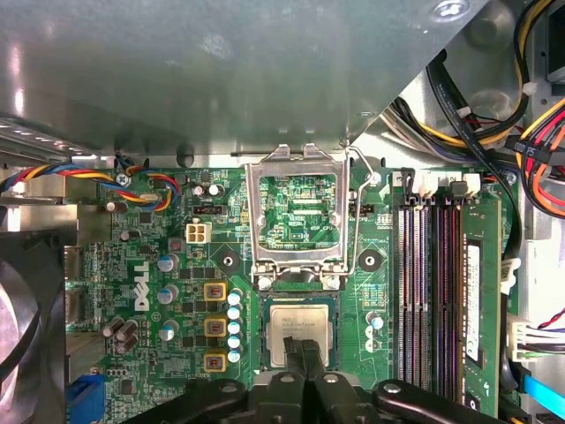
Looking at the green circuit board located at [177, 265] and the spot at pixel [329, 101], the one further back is the green circuit board located at [177, 265].
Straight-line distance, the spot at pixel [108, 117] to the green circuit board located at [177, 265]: 90 mm.
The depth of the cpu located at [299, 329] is 179 mm.
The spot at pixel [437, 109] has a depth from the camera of 194 mm.
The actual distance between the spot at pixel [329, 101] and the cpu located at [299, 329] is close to 119 mm.
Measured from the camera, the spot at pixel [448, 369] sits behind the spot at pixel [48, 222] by 25 mm.
